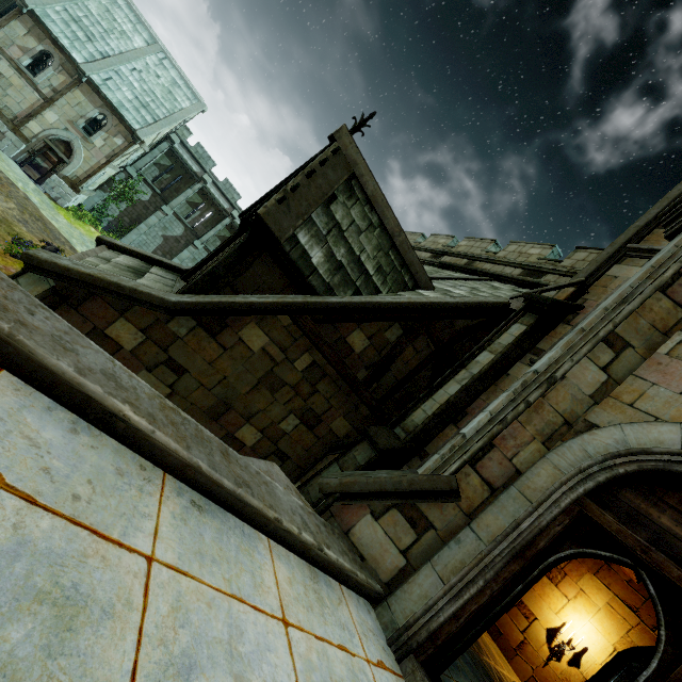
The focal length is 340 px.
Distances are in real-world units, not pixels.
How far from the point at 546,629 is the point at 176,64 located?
39058mm

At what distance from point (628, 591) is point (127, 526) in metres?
11.4

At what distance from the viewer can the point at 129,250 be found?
9.19m

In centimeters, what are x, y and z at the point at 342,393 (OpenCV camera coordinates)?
(4, 132, 851)

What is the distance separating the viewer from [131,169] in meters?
28.4

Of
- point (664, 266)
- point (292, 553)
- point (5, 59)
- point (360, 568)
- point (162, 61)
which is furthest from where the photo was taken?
point (162, 61)

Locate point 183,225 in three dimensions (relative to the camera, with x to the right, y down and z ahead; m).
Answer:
(-14.48, -10.65, 31.42)

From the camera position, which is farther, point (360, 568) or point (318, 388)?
point (318, 388)

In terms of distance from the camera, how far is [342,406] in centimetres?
864

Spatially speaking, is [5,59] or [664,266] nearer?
[664,266]

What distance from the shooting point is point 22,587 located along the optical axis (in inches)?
56.9

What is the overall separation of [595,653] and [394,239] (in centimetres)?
1107

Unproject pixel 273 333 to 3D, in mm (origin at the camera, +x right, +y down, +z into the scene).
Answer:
(-1457, -172, 7340)

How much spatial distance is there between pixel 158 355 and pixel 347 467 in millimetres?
4551

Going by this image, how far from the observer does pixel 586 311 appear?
7941 mm

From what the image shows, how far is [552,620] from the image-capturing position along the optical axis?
8594 millimetres

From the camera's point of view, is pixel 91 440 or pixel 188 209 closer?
pixel 91 440

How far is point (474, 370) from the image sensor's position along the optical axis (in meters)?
7.89

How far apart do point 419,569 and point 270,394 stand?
15.3 feet

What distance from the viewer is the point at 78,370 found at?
93.9 inches

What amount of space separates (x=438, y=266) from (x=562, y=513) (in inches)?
583

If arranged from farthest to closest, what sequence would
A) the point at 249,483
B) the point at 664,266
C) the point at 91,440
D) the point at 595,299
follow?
the point at 595,299
the point at 664,266
the point at 249,483
the point at 91,440

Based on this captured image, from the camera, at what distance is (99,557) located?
182 centimetres
